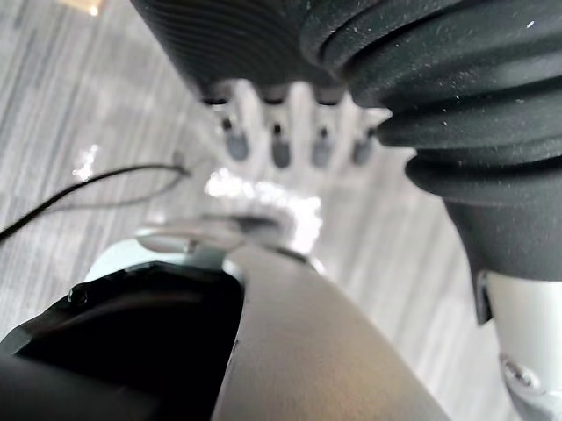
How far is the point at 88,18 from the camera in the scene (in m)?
0.513

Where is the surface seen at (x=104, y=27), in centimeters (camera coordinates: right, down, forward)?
(-36.3, -37.4, 51.8)

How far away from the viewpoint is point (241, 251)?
0.190 meters

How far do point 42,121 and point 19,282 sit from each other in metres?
0.333

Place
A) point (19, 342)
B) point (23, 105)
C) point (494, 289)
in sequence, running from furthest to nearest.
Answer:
point (23, 105)
point (19, 342)
point (494, 289)

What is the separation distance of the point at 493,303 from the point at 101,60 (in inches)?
27.81

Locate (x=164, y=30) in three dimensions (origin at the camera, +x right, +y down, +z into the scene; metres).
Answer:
(-0.033, -0.049, 0.070)

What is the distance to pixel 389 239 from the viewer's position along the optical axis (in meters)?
0.648

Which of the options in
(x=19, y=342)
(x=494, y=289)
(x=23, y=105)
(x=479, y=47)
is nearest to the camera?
(x=479, y=47)

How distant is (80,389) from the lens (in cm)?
5.9

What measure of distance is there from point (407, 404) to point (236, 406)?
56mm

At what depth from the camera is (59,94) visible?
52.2 centimetres

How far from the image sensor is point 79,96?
0.527 m

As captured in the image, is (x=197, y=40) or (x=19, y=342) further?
(x=19, y=342)

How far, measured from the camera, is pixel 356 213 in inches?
24.59

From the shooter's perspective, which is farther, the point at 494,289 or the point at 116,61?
the point at 116,61

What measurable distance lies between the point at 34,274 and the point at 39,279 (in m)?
0.012

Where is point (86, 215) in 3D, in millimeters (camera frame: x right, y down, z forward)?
(-416, -5, 546)

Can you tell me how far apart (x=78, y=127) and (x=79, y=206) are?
0.159 metres

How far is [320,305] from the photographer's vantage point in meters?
0.152

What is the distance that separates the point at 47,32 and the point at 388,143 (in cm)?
74.5

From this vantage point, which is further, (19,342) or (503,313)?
(19,342)

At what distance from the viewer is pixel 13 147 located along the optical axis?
0.520 m
